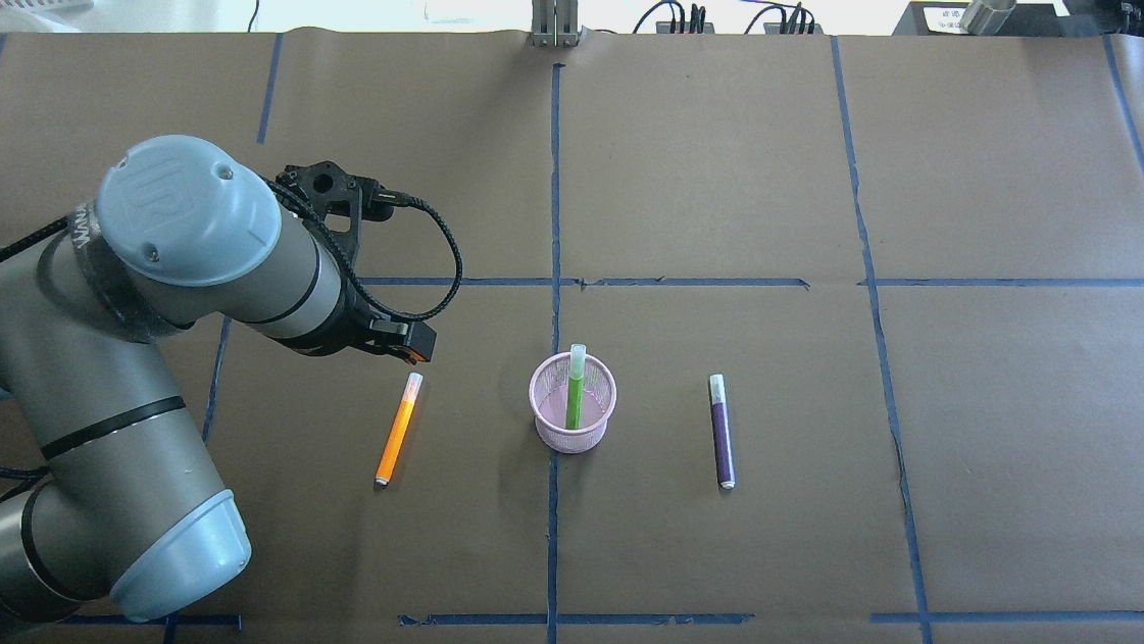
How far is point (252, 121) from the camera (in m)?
0.98
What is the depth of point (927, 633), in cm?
75.9
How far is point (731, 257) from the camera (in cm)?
91.1
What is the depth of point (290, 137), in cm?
96.7
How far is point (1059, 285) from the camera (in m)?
0.90
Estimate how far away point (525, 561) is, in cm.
77.9
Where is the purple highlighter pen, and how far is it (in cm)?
(717, 383), 85.3 cm
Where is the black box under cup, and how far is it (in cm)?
(1029, 18), 110.8 cm
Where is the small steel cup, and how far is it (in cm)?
(982, 17), 107.6 cm
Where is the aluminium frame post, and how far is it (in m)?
(554, 23), 0.992 m
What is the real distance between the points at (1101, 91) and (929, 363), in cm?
52.9
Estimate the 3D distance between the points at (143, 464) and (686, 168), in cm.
76.4
